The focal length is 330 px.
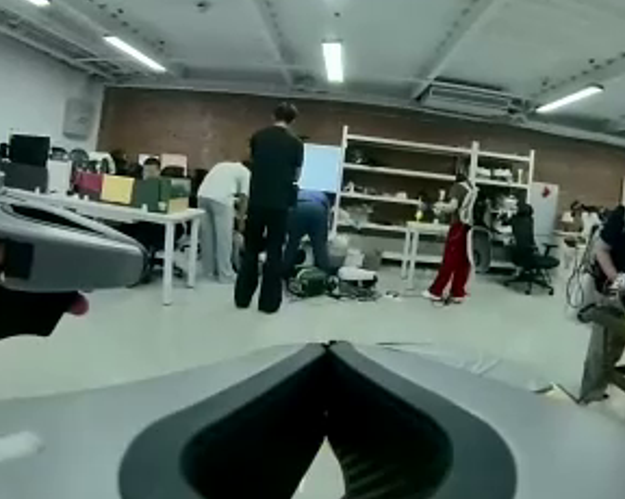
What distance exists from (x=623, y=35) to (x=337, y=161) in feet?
12.676

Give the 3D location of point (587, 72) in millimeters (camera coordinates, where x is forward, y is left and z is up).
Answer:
(2833, -3349, 2012)

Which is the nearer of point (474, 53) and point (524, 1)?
point (524, 1)

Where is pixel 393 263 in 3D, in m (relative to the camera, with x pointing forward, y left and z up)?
(4.903, -1.221, -0.231)

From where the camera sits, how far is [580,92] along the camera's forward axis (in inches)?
108.92

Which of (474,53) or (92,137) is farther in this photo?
(92,137)

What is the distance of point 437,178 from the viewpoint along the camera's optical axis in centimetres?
461.5

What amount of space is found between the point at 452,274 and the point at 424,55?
8.701 ft

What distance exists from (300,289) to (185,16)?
10.702ft

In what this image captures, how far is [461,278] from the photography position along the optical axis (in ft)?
11.095

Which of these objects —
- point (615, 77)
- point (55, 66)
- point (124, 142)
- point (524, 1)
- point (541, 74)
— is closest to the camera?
point (524, 1)

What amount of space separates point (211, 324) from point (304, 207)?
139.5 cm

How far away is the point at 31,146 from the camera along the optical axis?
2.557 meters

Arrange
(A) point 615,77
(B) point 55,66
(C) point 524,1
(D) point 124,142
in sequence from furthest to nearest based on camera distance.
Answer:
(D) point 124,142
(B) point 55,66
(A) point 615,77
(C) point 524,1

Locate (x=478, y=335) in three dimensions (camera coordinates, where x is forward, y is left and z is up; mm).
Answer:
(2688, -1425, -788)

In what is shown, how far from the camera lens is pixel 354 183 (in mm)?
4785

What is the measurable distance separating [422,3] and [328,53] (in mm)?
1045

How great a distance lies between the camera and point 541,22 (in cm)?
215.4

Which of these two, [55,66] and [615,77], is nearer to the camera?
[615,77]

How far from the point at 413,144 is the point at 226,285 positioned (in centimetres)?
322.7

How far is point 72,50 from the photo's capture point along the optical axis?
3.710 metres

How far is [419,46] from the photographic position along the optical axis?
3.202 m

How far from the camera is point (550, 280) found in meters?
4.275
